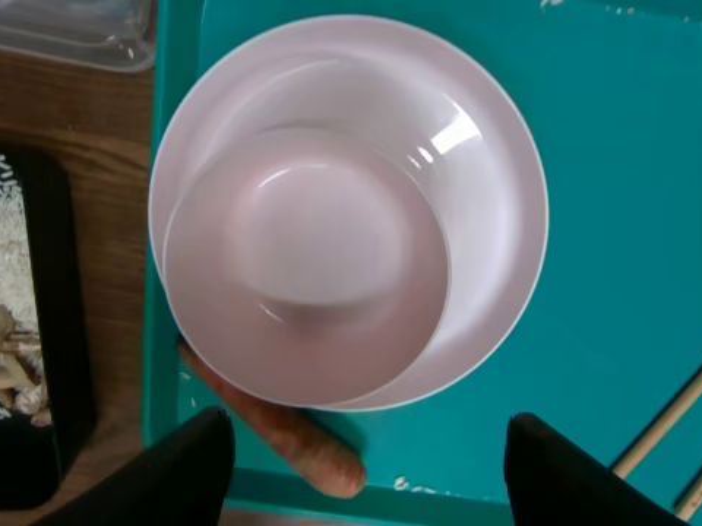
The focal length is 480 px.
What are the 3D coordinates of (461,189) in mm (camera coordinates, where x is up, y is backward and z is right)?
(36, -231, 54)

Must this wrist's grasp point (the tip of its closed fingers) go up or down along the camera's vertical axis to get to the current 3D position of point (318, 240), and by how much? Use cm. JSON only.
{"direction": "up", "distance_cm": 4.5}

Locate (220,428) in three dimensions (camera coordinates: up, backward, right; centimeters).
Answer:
(-3.1, -8.9, -2.4)

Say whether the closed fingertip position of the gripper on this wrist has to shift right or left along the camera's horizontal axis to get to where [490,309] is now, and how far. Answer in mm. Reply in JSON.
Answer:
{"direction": "right", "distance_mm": 67}

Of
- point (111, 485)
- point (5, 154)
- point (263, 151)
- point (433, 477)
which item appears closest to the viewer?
point (111, 485)

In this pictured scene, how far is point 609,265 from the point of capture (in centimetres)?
24.1

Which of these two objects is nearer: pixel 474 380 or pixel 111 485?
pixel 111 485

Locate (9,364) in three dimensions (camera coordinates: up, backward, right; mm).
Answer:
(-54, -257, -181)

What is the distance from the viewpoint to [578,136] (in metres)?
0.227

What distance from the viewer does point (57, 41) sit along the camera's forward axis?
22.1 cm

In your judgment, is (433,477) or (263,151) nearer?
(263,151)

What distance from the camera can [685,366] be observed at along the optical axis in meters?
0.252

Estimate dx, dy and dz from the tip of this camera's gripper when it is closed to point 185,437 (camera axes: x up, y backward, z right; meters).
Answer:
(0.005, 0.017, -0.030)

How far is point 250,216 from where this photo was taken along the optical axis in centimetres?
23.8

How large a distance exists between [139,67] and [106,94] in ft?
0.085

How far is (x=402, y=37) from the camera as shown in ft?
0.681

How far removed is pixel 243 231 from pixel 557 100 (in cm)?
16.6

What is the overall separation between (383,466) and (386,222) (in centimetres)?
14.5

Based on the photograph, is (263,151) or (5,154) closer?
(263,151)

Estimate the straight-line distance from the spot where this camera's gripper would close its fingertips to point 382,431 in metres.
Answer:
0.187

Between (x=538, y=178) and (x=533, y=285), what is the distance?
5.0cm

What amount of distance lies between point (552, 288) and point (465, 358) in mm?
60

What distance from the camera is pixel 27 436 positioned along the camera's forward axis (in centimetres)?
28.0

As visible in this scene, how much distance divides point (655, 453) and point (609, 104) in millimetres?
199

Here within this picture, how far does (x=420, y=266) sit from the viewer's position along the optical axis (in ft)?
0.735

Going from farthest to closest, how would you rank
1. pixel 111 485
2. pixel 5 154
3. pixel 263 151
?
pixel 5 154 > pixel 263 151 > pixel 111 485

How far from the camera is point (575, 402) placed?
261mm
